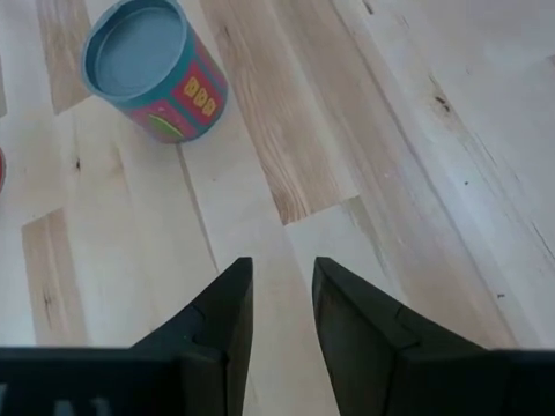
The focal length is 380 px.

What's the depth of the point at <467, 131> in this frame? 0.199 m
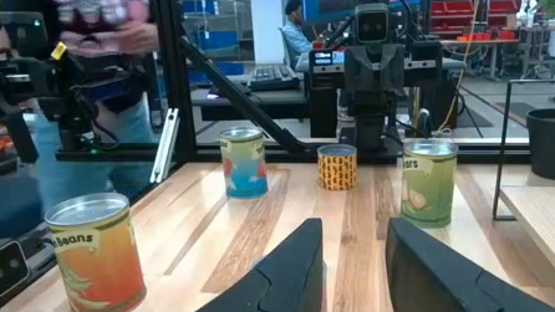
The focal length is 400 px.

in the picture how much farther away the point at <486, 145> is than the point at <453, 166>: 0.267 m
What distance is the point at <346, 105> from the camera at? 0.753 m
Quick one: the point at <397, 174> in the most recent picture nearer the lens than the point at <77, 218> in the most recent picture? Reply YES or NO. NO
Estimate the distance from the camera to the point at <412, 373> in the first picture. 0.056 m
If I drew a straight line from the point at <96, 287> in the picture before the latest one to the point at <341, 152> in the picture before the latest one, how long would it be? 0.168 m
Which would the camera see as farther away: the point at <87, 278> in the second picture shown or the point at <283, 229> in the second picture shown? the point at <283, 229> in the second picture shown
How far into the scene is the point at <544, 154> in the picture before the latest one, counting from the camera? 0.188 m
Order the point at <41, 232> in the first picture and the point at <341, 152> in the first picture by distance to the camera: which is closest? the point at <341, 152> in the first picture
